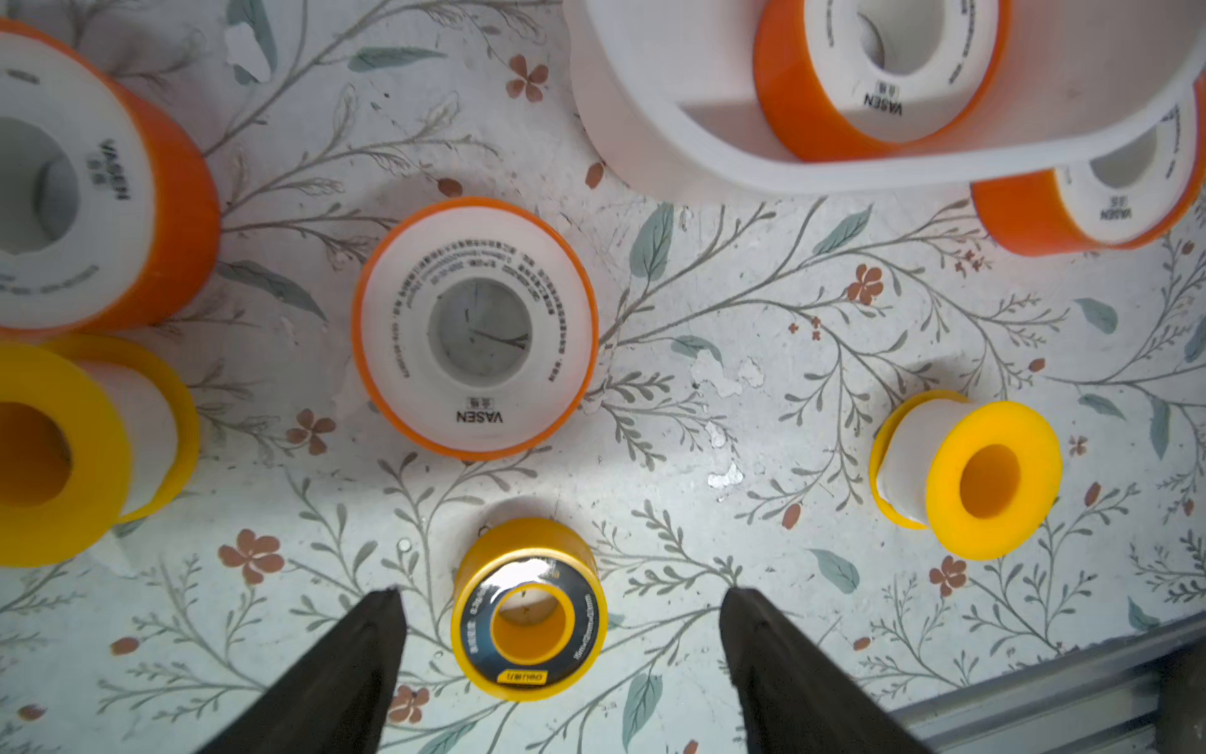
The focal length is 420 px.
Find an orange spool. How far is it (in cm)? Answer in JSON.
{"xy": [864, 87], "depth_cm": 13.1}
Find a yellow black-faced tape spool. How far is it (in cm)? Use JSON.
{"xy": [525, 661], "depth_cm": 14.5}
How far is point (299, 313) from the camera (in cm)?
14.0
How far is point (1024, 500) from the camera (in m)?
0.16
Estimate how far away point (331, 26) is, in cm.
13.4
